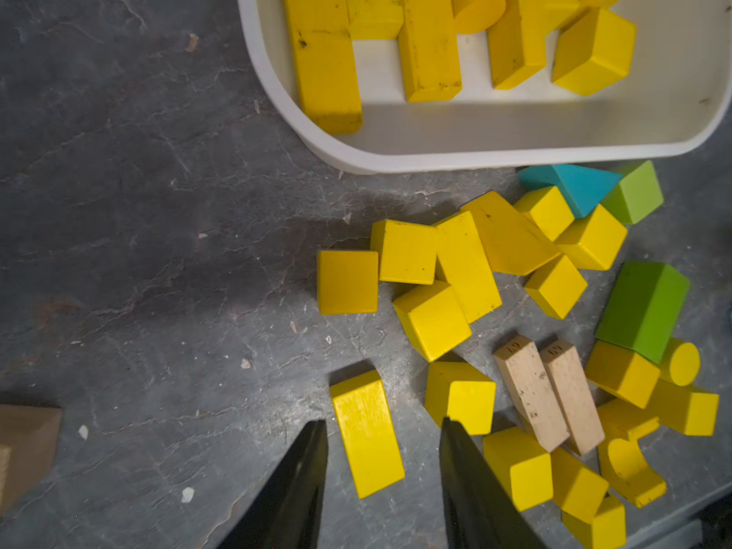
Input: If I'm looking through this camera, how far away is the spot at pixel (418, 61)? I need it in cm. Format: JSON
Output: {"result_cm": 16.1}
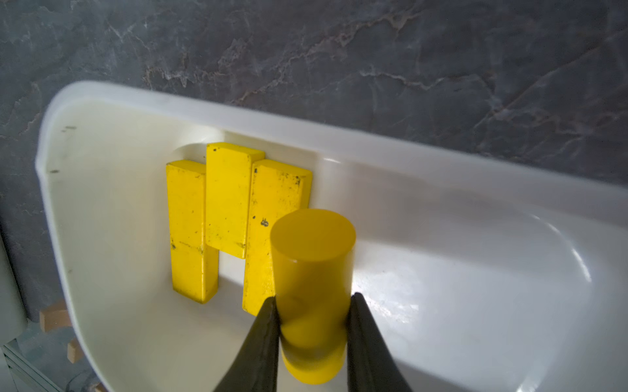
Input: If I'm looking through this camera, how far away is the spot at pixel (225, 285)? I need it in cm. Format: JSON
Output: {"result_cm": 16.3}
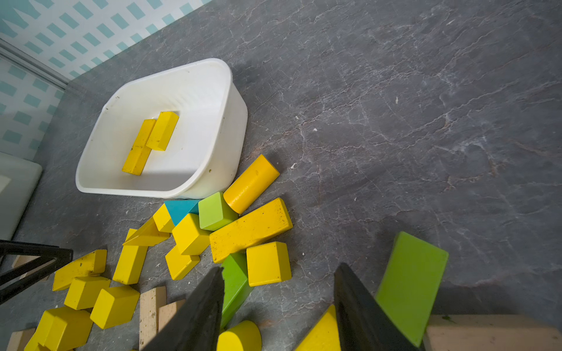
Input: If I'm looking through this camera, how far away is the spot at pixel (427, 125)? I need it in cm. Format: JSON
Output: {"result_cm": 18.5}
